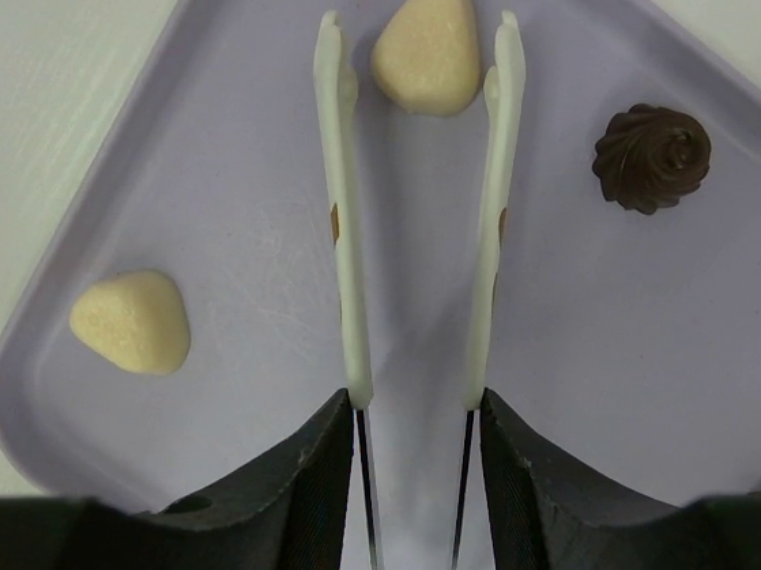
Question: In this photo, which way must the dark swirl travel vertically to reach the lavender tray at (602, 340): up or down?
Answer: Down.

Question: From what you can see, is the dark swirl too wide to fit between fingers opened to 54 millimeters? Reply YES or NO.
Answer: NO.

